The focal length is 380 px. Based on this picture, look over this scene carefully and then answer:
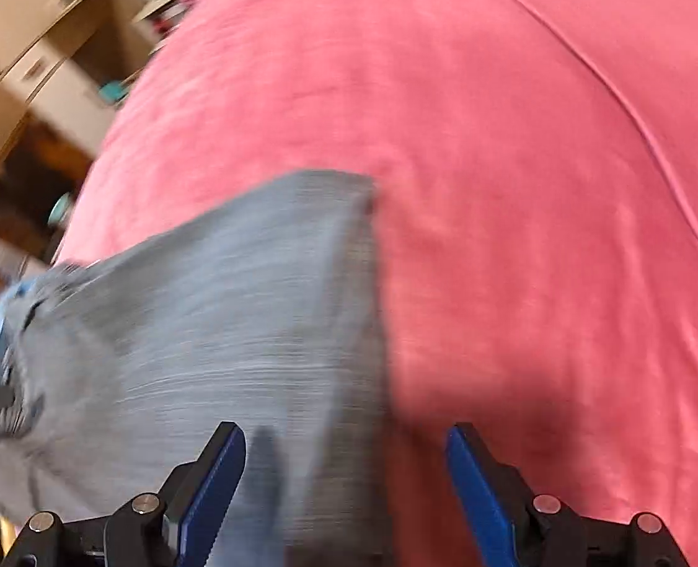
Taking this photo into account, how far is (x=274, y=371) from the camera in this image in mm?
149

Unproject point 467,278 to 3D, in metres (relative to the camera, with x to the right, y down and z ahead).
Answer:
(0.050, -0.003, 0.157)

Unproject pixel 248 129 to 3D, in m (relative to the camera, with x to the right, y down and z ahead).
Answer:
(-0.080, -0.126, 0.283)

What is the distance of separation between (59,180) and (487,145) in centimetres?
150.0

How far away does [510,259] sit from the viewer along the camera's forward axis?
15.3 cm

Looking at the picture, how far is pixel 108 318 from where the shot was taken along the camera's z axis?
206 millimetres

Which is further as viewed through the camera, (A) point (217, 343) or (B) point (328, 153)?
(B) point (328, 153)

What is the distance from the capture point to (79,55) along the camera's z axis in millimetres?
1389

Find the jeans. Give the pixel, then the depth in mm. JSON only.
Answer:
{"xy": [229, 326], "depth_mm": 167}

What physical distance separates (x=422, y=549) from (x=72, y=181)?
1.543m

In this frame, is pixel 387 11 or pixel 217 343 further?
pixel 387 11

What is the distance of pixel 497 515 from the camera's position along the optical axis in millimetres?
70

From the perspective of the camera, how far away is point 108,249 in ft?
0.997

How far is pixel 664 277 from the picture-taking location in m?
0.121

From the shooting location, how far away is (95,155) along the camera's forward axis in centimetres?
120.2

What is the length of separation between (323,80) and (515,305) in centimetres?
23.2

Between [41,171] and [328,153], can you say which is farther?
[41,171]

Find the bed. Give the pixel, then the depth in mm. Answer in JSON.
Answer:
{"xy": [570, 171], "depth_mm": 158}

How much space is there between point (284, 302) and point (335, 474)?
7.5 cm
